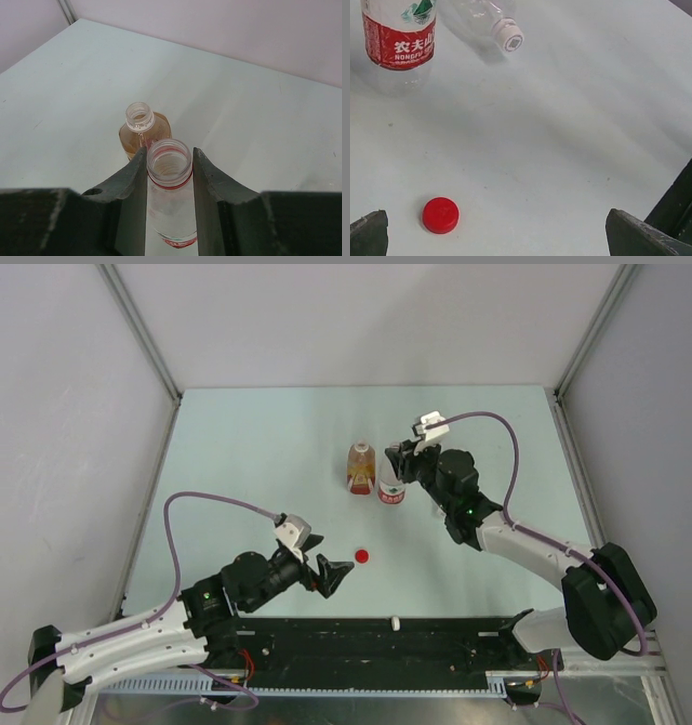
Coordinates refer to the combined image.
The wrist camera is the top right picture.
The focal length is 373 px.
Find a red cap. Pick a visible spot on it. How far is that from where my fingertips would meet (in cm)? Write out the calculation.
Where the fingertips would meet: pixel (497, 221), depth ≈ 14.9 cm
Red cap: pixel (439, 215), depth ≈ 32.5 cm
Ahead = object depth - fingertip depth = 32.5 - 14.9 = 17.6 cm
Right of the fingertips ≈ -5.2 cm
Down from the fingertips ≈ 1.6 cm
Distance = √(ahead² + right² + down²) = √(17.6² + (-5.2)² + 1.6²) = 18.4 cm
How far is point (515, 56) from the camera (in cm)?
46.3
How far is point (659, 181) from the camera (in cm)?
41.5
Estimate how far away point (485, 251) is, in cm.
32.8
